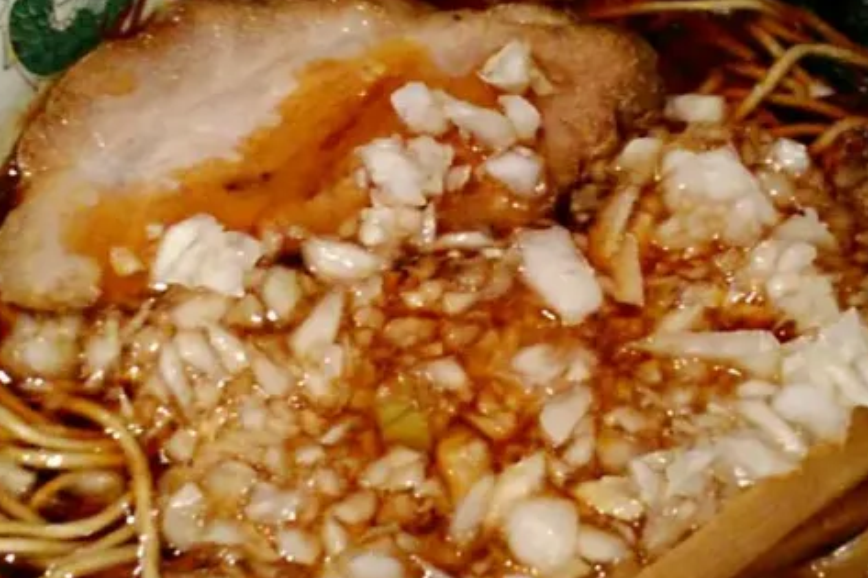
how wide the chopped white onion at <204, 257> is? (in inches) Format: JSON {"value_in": 0.4}
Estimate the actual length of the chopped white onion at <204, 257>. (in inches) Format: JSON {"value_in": 0.5}
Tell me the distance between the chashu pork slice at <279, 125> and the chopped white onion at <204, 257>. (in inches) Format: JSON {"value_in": 0.9}
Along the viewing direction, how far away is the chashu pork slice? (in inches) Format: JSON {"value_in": 10.2}
